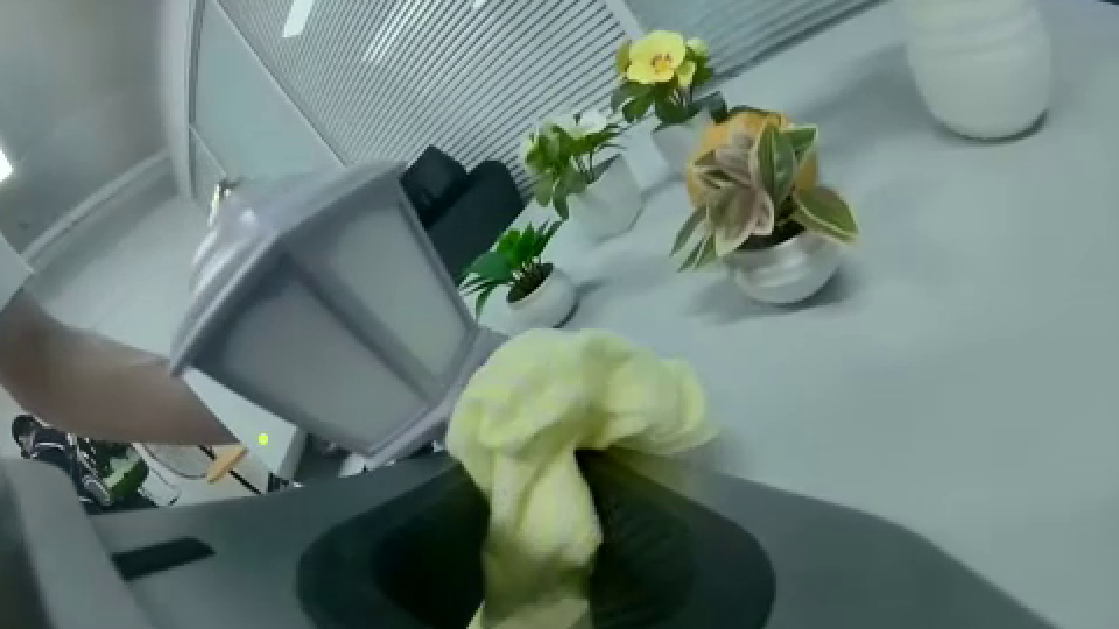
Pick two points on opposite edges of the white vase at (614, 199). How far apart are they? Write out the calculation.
Actual size ≈ 7.9 cm
Edges: (582, 230), (634, 180)
Apparent size = √((634 − 582)² + (230 − 180)²) = 72 px
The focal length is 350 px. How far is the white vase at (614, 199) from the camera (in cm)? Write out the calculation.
Depth = focal length × actual size / apparent size = 350 × 7.9 / 72 = 38.4 cm
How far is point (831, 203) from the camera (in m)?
0.119
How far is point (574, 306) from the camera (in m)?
0.320
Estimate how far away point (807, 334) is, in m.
0.146
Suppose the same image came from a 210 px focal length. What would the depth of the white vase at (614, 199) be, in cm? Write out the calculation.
Depth = focal length × actual size / apparent size = 210 × 7.9 / 72 = 23.0 cm
